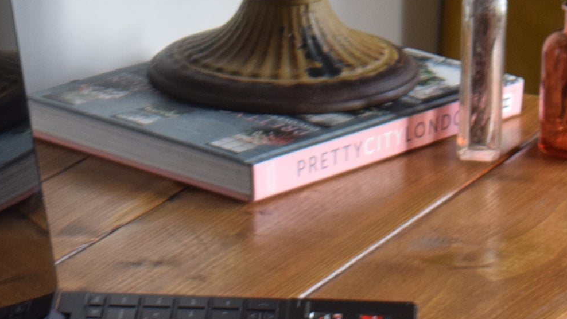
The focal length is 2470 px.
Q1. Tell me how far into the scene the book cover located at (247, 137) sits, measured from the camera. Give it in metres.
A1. 1.53

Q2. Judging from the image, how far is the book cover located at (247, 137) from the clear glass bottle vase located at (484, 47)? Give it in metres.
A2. 0.16

